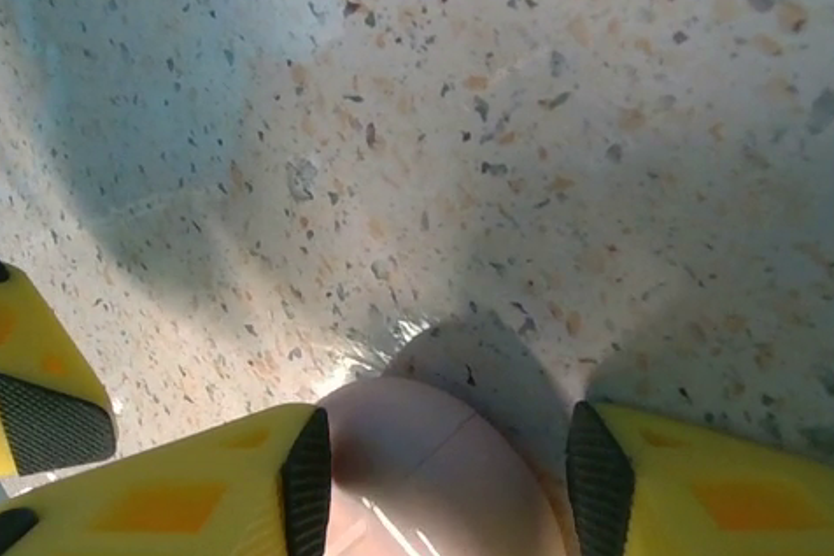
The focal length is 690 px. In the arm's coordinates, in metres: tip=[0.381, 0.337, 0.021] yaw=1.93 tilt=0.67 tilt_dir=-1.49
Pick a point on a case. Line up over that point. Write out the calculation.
Case: pixel (440, 516)
Going straight down, the gripper lands at: (452, 435)
Offset right in the image ≈ 0.003 m
Offset up in the image ≈ -0.006 m
Image right, in the arm's axes = (cos(yaw), sin(yaw)) = (cos(1.93), sin(1.93)) = (-0.352, 0.936)
Image up, in the arm's axes = (-sin(yaw), cos(yaw)) = (-0.936, -0.352)
Move = offset right * image right + offset up * image up = 0.003 * (-0.352, 0.936) + (-0.006) * (-0.936, -0.352) = (0.005, 0.005) m
New position = tip + move = (0.381, 0.337) + (0.005, 0.005) = (0.386, 0.342) m
Length of the move = sqrt(0.005^2 + 0.005^2) = 0.007 m
Already lined up (within 0.02 m)? 0.007 < 0.02, so yes
